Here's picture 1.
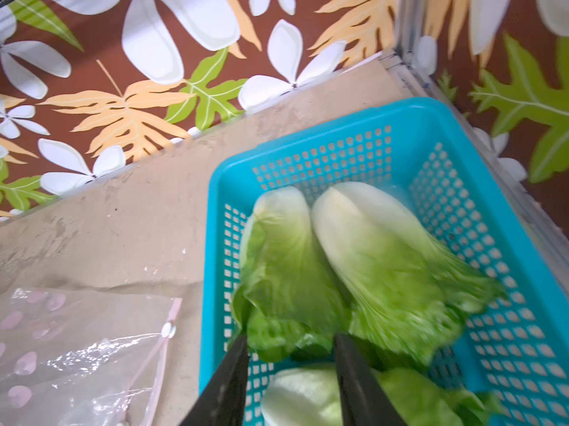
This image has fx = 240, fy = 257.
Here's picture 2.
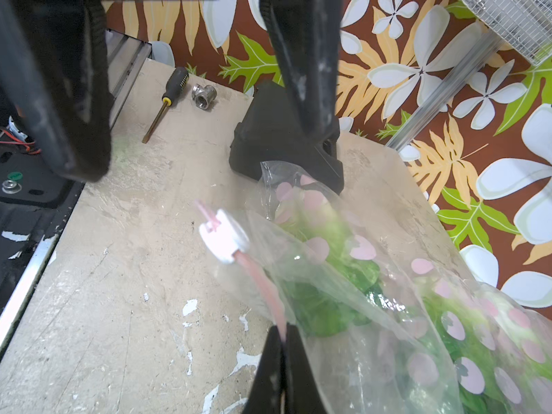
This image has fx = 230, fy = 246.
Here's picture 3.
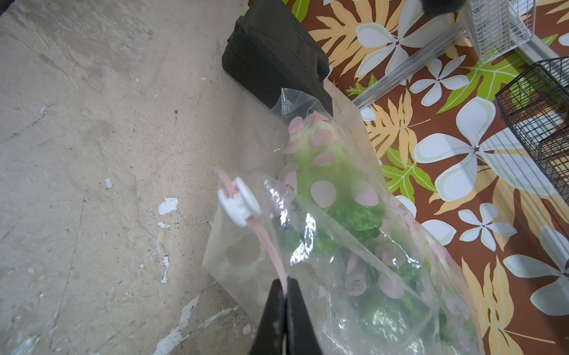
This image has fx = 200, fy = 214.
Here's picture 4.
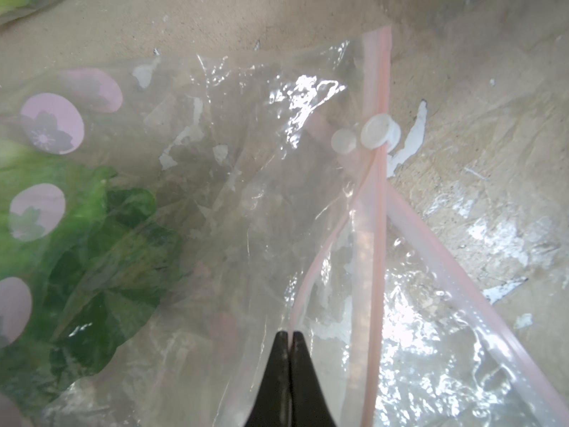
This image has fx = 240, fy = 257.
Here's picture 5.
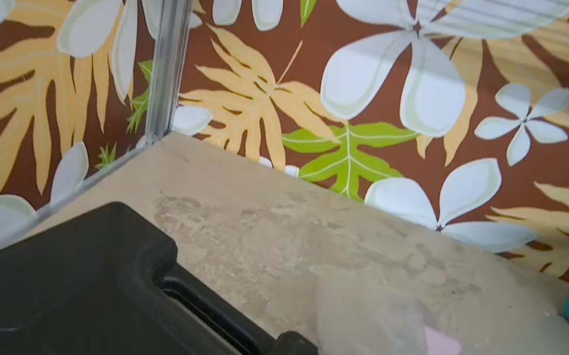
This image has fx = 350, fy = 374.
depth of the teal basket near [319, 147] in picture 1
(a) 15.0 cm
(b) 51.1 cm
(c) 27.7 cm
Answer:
c
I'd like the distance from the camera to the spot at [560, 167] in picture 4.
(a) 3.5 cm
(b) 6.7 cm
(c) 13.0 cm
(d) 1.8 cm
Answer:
c
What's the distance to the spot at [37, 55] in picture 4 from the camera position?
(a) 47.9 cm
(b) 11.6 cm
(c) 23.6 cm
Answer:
c
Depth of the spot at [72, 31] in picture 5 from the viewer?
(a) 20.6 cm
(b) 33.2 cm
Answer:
b
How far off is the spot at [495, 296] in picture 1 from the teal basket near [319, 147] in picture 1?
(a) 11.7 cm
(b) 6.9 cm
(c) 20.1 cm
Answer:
c
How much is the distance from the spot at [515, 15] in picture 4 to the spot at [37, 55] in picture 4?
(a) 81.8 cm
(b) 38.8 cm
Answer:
b
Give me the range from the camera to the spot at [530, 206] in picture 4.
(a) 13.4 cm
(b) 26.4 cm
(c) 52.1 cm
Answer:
a
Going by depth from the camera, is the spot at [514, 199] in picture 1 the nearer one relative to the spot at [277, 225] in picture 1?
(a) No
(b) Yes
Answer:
a
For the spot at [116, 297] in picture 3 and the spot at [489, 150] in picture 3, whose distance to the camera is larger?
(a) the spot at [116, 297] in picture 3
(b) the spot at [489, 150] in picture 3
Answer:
b
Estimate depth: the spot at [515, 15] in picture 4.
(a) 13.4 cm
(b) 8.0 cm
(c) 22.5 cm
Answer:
a
